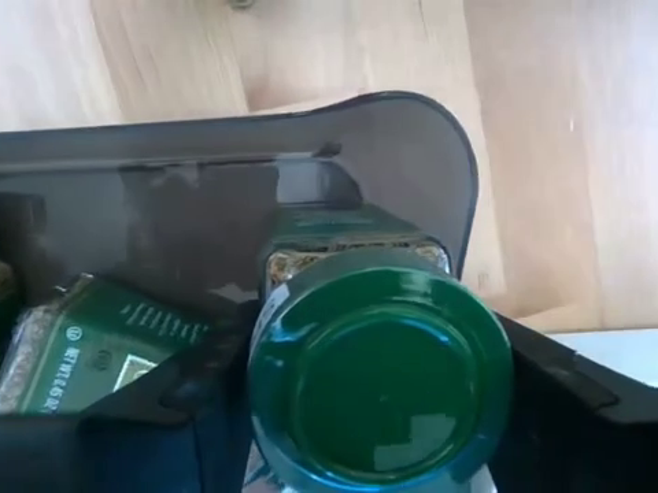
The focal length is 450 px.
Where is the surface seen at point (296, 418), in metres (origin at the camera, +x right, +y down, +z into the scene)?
(-0.005, 0.026, 0.068)

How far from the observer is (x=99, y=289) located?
0.504 ft

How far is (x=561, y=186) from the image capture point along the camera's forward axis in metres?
0.202

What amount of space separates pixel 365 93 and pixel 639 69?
0.413ft

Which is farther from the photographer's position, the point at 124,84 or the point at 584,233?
the point at 584,233

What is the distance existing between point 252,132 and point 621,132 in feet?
0.539

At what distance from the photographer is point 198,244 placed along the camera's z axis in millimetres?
170

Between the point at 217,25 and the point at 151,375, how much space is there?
13.9 cm

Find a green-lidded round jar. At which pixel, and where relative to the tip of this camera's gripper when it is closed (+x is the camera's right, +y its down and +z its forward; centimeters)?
(379, 380), offset (0.1, 0.2, -4.0)

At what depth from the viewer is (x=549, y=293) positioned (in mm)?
210

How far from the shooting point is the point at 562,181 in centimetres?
20.2

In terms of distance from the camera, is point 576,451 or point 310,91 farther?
point 310,91

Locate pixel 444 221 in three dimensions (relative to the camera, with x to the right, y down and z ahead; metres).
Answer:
(0.049, -0.011, 0.192)

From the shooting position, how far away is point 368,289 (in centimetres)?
7.0

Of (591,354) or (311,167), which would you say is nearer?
(311,167)

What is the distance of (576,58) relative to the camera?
0.193 meters

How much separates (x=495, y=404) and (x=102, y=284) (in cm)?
14.0

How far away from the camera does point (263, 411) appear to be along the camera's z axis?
0.231ft
